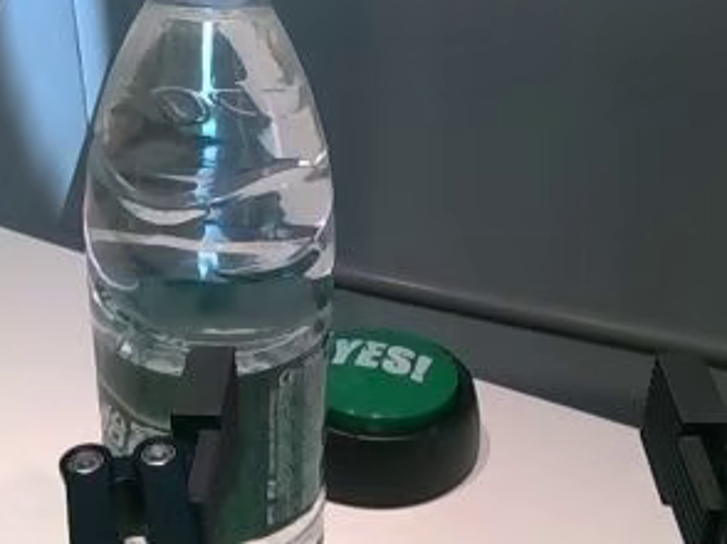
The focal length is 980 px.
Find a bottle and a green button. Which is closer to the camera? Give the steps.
Bottle: at (211, 199), depth ≈ 19.9 cm
Green button: at (391, 382), depth ≈ 37.0 cm
Depths: 19.9 < 37.0
Closer to the camera: bottle
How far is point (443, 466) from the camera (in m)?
0.365
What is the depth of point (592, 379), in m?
0.872
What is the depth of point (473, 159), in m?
0.923
